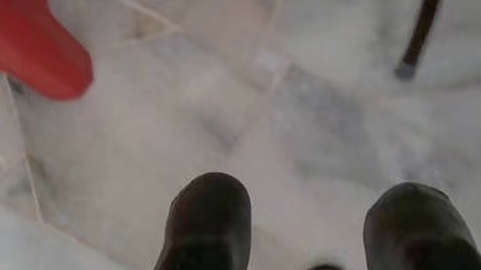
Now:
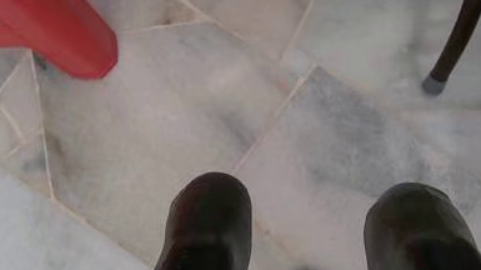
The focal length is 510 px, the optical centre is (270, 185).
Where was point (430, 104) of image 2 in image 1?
[405, 89]
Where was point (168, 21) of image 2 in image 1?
[139, 36]
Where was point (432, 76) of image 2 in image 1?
[404, 62]
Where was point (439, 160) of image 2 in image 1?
[420, 142]
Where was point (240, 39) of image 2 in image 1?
[213, 45]
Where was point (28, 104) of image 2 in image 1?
[8, 130]
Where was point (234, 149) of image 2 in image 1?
[217, 152]
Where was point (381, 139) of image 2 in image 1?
[361, 128]
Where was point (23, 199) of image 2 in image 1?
[11, 225]
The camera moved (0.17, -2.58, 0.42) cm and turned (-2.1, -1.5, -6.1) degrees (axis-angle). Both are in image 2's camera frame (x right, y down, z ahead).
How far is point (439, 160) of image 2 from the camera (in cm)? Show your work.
Same point in image 1: (420, 142)
Lens distortion: small
With the camera's turn undone = (420, 142) rotated by (2.1, 1.5, 6.1) degrees = (440, 140)
Parallax in y = 140 - 160 = -20 px
Pixels from centre = 140 - 185 = -45 px
Depth = (focal length × move down - pixels from centre × move ahead) / parallax = (510 × (-2.58) - (-45) × 0.42) / (-20) = (-1315.8 - (-18.9)) / (-20) = -1296.9 / (-20) = 64.8 cm
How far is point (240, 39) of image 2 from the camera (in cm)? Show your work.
Same point in image 1: (213, 45)
Lens distortion: small
With the camera's turn undone = (213, 45) rotated by (2.1, 1.5, 6.1) degrees = (242, 20)
Parallax in y = 20 - 39 = -19 px
Pixels from centre = 20 - 185 = -165 px
Depth = (focal length × move down - pixels from centre × move ahead) / parallax = (510 × (-2.58) - (-165) × 0.42) / (-19) = (-1315.8 - (-69.3)) / (-19) = -1246.5 / (-19) = 65.6 cm
